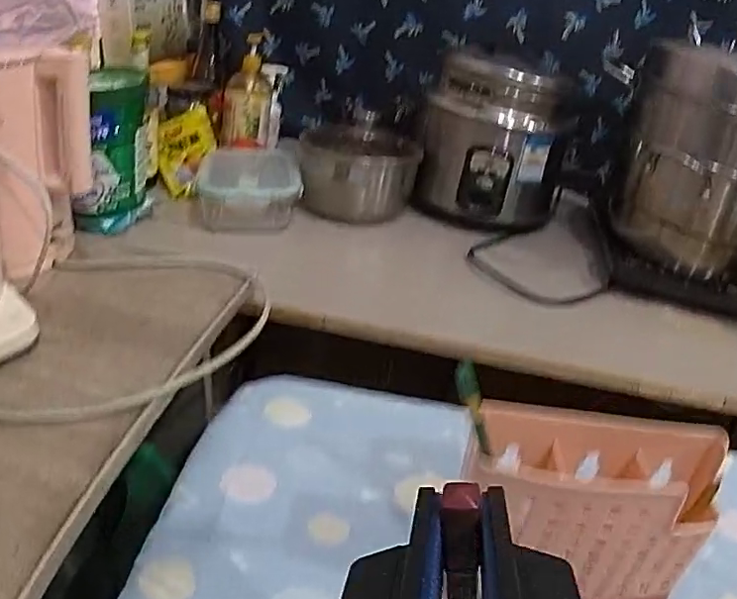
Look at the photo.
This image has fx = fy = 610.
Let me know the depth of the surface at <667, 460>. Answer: 39.0 cm
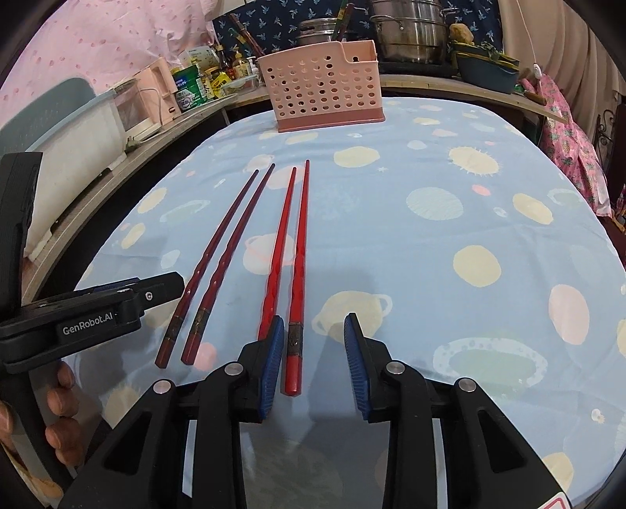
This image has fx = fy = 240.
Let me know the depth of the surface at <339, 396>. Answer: 10.4 cm
